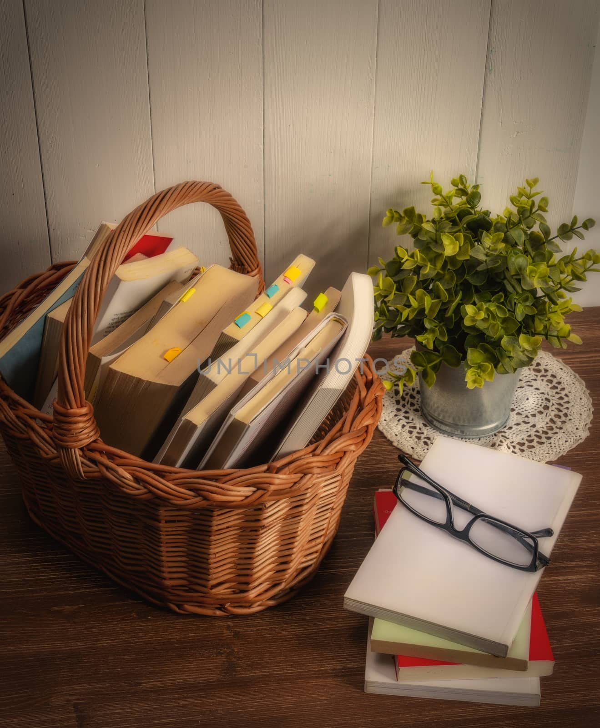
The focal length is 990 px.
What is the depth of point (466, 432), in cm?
101.3
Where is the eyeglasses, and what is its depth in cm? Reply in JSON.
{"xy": [476, 529], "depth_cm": 83.6}
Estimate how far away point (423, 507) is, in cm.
85.1
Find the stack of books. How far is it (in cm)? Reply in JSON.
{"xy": [460, 584], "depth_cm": 79.1}
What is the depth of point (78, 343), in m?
0.739
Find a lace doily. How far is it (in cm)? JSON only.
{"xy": [528, 423], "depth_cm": 104.1}
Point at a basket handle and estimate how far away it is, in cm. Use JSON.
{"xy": [94, 289], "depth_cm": 74.5}
